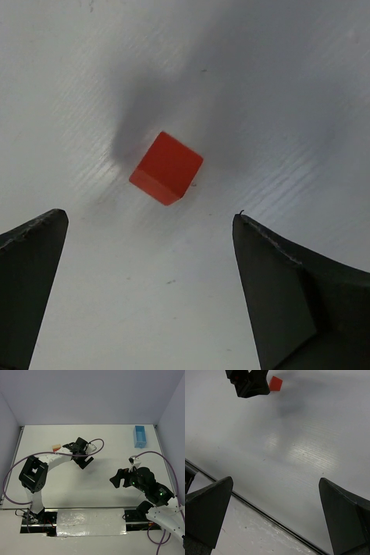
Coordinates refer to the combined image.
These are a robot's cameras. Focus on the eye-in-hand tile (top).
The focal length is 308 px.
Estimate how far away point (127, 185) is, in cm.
19.1
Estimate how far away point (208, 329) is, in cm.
23.0
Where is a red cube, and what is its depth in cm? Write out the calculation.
Position in the image: (166, 168)
Edges: (150, 195), (183, 145)
Size in the image = sqrt((183 - 150)^2 + (195 - 145)^2) = 60 px
Real size: about 3.6 cm
Depth = focal length * real size / size in the image = 308 * 3.6 / 60 = 18.5 cm
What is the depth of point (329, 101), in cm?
15.6
